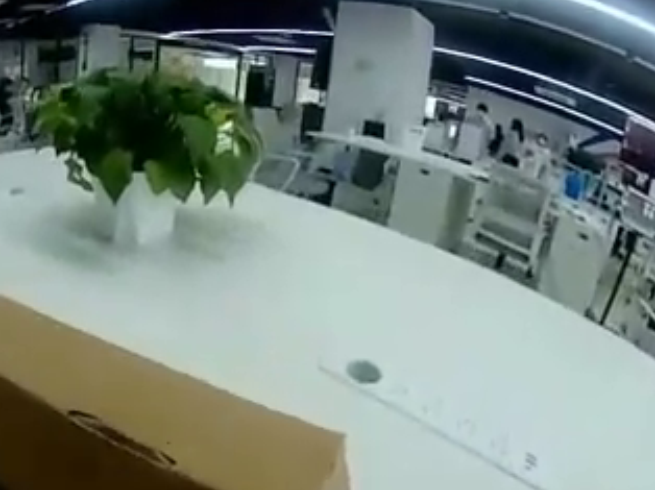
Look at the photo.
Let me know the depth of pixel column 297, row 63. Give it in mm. 6017 mm.
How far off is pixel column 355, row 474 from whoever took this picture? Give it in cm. 32.7 cm.
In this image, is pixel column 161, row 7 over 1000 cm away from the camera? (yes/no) No.
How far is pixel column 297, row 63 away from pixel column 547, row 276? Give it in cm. 465.4 cm.
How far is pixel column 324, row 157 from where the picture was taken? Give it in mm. 5011 mm.
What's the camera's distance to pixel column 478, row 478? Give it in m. 0.350 m.
